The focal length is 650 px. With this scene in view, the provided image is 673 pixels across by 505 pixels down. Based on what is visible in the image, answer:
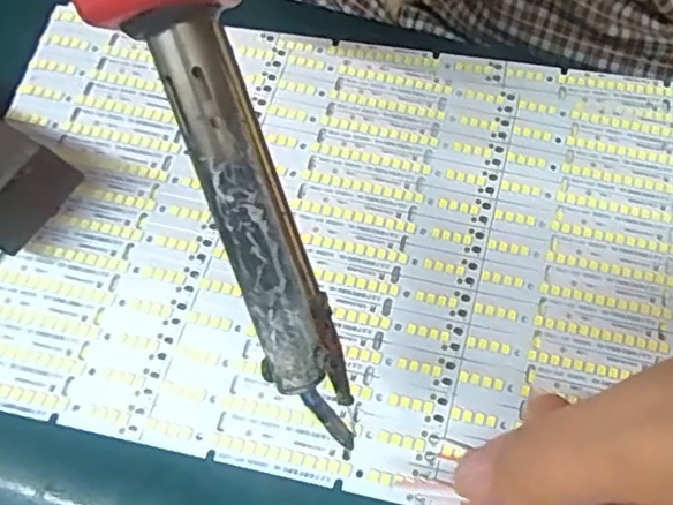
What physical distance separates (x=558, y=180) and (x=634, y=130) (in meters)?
0.034

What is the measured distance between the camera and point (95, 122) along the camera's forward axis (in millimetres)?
247

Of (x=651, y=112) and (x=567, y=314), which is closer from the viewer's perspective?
(x=567, y=314)

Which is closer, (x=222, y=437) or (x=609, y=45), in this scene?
(x=222, y=437)

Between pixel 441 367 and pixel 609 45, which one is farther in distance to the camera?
pixel 609 45

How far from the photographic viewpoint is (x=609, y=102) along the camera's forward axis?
0.716 feet

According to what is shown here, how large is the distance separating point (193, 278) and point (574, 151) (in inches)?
5.24

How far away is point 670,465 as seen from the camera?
104mm

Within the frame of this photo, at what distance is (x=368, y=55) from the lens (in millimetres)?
241

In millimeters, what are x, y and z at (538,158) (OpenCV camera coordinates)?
(70, -33, 214)

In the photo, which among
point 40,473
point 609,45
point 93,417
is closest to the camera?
point 93,417

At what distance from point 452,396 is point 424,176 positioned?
74mm

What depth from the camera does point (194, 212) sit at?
227mm

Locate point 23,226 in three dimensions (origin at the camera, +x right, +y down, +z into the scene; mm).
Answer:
(-91, -8, 219)

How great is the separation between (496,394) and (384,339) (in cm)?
3.8

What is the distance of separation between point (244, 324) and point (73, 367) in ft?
0.168

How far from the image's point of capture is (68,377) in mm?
214

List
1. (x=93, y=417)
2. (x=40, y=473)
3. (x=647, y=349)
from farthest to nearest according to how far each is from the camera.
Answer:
(x=40, y=473) → (x=93, y=417) → (x=647, y=349)

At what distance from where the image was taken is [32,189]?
21.6 cm

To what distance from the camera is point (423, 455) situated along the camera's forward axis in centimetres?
18.7

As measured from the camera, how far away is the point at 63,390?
8.37 inches

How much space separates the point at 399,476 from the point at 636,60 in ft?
0.732

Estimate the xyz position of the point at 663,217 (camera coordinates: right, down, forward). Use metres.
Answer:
(0.108, -0.012, 0.198)
